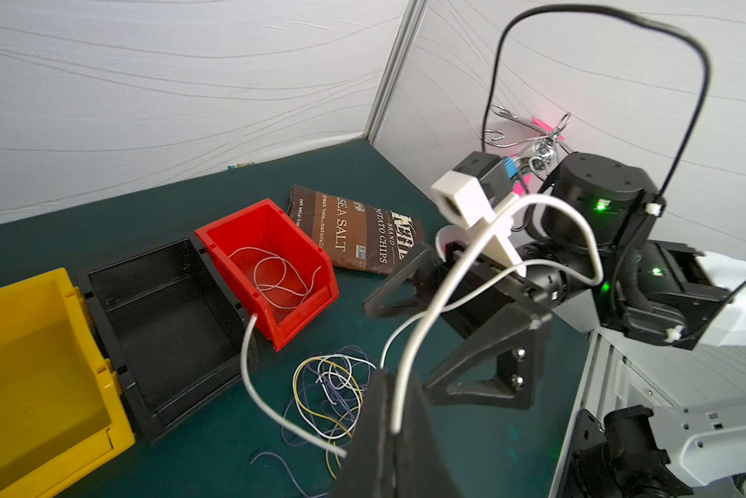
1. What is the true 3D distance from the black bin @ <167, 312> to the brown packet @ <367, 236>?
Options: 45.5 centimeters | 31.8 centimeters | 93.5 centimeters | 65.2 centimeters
31.8 centimeters
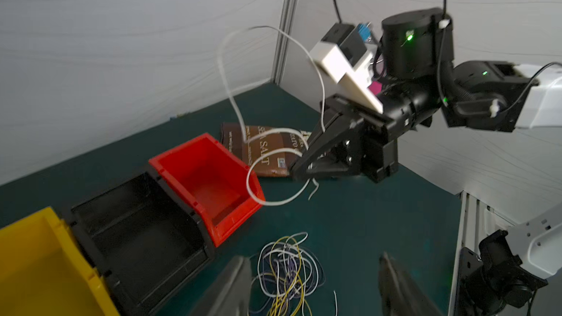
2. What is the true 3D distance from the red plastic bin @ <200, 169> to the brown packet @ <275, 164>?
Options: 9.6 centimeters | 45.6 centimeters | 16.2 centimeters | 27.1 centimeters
16.2 centimeters
